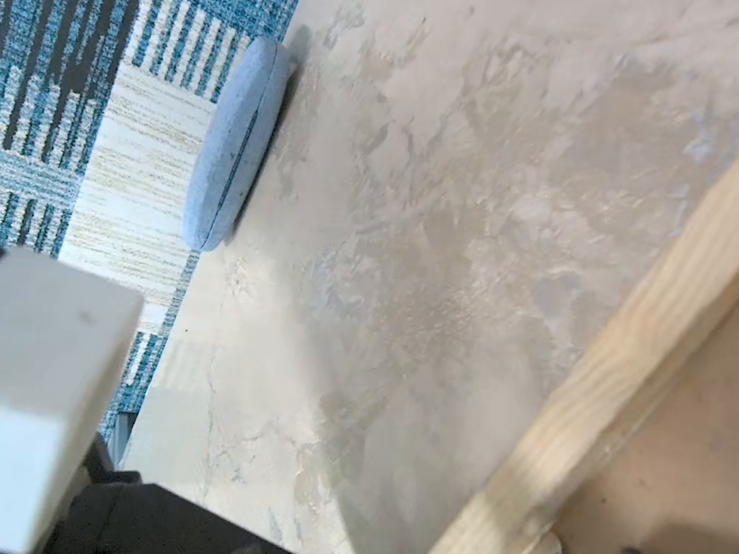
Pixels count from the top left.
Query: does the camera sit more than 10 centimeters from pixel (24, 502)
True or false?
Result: False.
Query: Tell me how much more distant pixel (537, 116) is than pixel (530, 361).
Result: 2.2 centimeters.
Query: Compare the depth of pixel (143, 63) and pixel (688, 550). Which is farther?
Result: Pixel (143, 63).
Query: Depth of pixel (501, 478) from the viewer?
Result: 12.3 centimeters.
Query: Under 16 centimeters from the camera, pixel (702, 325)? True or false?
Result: True.
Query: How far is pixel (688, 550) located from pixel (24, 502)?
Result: 11.1 centimeters.
